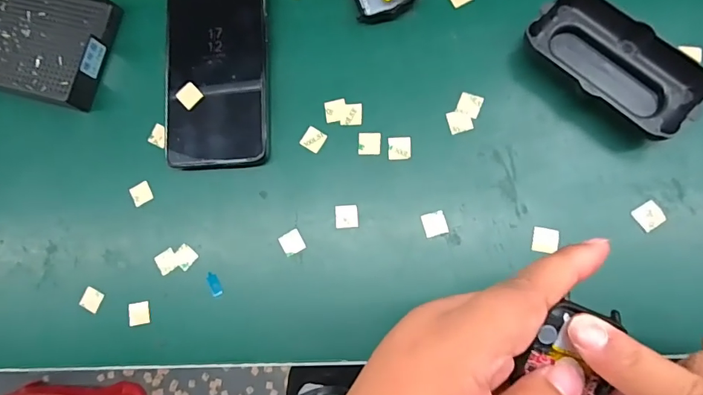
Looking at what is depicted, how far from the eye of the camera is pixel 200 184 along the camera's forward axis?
334 millimetres

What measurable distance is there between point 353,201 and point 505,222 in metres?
0.104

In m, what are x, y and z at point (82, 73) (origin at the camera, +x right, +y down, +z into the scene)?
(-0.208, -0.095, 0.348)

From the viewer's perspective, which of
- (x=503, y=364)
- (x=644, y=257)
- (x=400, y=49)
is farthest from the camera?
(x=400, y=49)

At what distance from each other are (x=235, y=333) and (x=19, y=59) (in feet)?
0.919

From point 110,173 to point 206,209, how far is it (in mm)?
87

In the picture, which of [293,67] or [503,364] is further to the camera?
[293,67]

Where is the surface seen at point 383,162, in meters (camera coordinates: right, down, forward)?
(0.022, -0.025, 0.321)

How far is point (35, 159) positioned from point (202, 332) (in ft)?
0.659

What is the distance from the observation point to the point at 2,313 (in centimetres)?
34.4

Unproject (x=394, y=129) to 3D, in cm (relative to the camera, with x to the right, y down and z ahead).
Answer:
(3.1, -4.8, 32.3)

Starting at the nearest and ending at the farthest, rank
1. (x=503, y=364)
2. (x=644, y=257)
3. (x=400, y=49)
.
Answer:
1. (x=503, y=364)
2. (x=644, y=257)
3. (x=400, y=49)

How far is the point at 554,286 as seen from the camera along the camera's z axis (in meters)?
0.170

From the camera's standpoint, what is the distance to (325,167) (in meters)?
0.326

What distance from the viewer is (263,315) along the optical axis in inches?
12.41

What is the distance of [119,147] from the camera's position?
351mm

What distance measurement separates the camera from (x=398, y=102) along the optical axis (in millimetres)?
324

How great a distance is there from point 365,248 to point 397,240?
0.022 meters

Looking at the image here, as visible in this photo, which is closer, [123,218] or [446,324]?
[446,324]

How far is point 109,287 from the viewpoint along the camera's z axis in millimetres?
336

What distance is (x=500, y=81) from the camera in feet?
1.041

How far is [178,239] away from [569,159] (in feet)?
0.922

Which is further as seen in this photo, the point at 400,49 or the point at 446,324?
the point at 400,49
